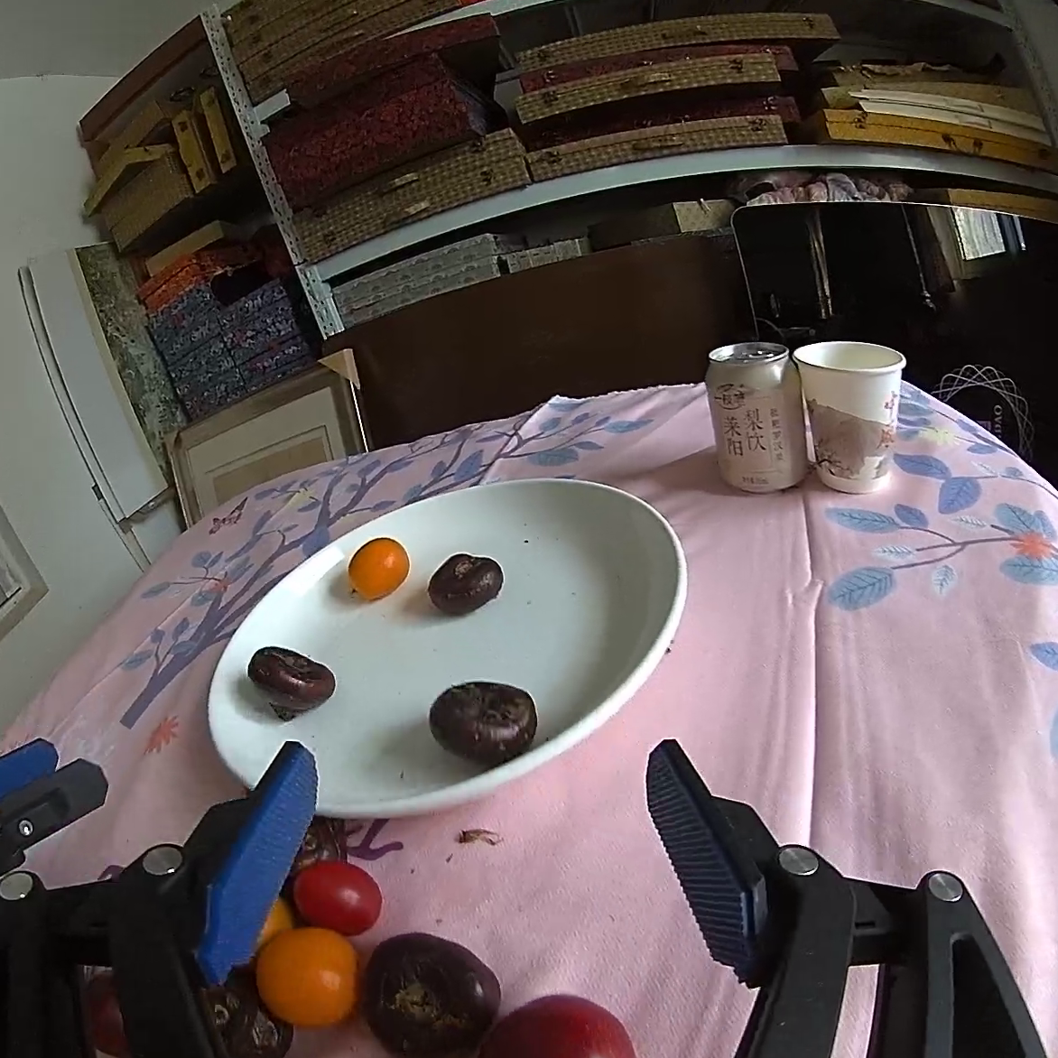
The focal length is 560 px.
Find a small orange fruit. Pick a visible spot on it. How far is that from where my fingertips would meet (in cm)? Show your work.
Where the fingertips would meet: pixel (488, 759), depth ≈ 12.9 cm
Small orange fruit: pixel (379, 569), depth ≈ 33.9 cm
Forward = object depth - fingertip depth = 33.9 - 12.9 = 21.0 cm
Right of the fingertips ≈ -6.5 cm
Down from the fingertips ≈ -5.9 cm
Straight-line distance = sqrt(forward^2 + right^2 + down^2) = sqrt(21.0^2 + (-6.5)^2 + (-5.9)^2) = 22.8 cm
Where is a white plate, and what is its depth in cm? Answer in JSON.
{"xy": [607, 569], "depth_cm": 29.6}
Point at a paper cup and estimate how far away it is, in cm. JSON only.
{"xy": [851, 415], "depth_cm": 25.6}
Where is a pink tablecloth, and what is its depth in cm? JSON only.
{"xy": [887, 695], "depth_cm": 17.5}
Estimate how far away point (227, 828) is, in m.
0.082
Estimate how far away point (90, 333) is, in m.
1.116
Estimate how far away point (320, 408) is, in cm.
119.4
